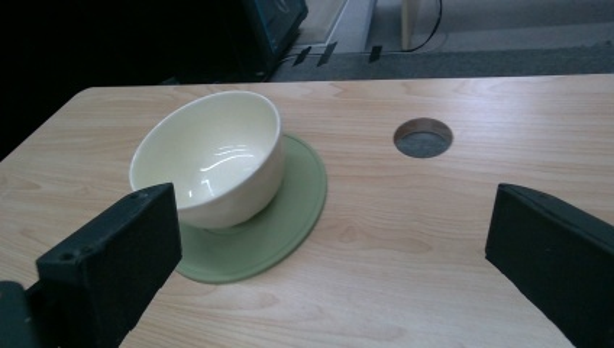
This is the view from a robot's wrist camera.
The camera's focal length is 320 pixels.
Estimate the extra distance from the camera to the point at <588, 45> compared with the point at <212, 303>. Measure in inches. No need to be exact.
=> 38 inches
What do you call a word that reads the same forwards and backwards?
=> A word that reads the same forwards and backwards is called a palindrome.
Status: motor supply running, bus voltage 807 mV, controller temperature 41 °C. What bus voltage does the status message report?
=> The status message reports a bus voltage of 807 mV.
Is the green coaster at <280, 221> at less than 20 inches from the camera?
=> yep
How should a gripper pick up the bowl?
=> Gently grip it by the rim.
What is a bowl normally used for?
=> A bowl is normally used for holding or serving food.
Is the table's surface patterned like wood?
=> Yes, light wood grain.
